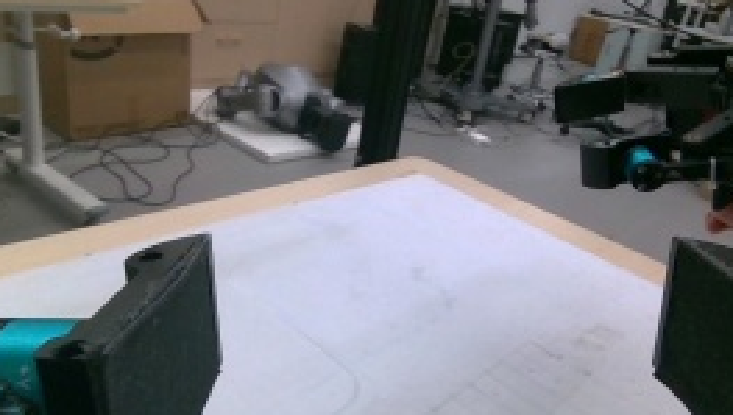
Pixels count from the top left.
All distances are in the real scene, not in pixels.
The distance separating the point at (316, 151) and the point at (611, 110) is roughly 224 centimetres.
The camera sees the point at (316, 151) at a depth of 254 centimetres.
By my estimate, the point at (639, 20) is 362 centimetres from the camera.
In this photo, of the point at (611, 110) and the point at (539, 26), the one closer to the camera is the point at (611, 110).
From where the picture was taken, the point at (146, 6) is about 225 centimetres away.
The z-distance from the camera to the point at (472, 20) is 365 centimetres.
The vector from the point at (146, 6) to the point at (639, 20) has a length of 281 centimetres.
